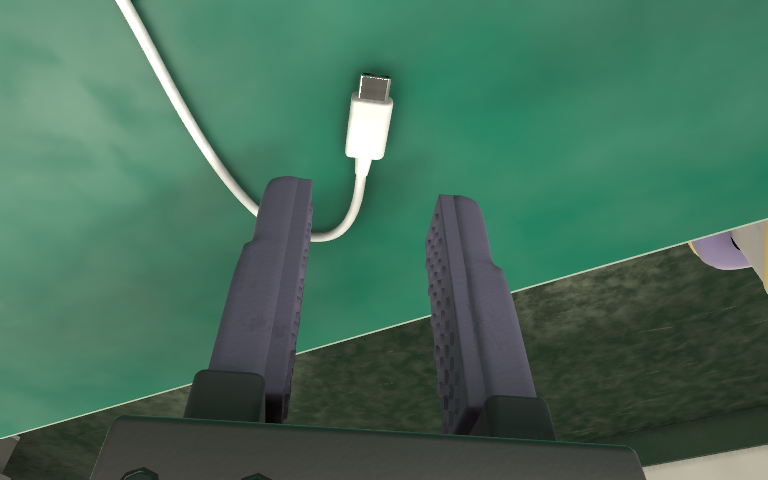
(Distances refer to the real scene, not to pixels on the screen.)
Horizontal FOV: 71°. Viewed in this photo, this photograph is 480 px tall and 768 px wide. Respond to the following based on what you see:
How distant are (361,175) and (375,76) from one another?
0.03m

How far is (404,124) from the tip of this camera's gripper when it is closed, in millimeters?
36

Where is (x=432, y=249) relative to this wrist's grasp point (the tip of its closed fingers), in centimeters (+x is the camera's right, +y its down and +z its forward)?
(1.4, 0.9, -0.6)

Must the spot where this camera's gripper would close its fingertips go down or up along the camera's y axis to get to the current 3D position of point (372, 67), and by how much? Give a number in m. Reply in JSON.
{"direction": "up", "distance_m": 0.039}

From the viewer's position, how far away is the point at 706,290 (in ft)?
4.45

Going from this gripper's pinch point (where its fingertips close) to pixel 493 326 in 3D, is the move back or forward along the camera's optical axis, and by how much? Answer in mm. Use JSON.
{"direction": "back", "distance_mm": 33}

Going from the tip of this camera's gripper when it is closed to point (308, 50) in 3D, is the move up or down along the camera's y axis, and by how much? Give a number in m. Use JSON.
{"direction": "up", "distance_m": 0.042}

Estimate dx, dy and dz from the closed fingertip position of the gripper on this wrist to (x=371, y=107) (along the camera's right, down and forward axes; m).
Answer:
(0.000, -0.028, 0.012)

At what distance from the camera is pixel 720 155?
16.1cm

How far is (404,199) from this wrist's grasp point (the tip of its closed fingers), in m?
0.04

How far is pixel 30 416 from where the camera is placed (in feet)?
0.86

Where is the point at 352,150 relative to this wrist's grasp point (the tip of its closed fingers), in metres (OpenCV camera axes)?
(-0.006, -0.019, 0.021)

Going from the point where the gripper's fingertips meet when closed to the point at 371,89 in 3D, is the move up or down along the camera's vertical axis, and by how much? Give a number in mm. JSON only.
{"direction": "up", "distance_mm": 33}

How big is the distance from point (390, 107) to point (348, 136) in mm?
14

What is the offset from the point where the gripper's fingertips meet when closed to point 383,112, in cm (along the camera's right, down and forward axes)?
(0.3, -2.7, 1.3)

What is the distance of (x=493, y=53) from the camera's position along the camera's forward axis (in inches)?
5.45

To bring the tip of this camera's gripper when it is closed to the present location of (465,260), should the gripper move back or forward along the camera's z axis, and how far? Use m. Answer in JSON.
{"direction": "back", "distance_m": 0.020}

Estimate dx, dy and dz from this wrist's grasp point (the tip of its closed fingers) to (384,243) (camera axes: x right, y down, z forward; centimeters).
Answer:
(0.3, 0.8, 5.5)

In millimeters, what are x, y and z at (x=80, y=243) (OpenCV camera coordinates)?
(-104, 1, 183)
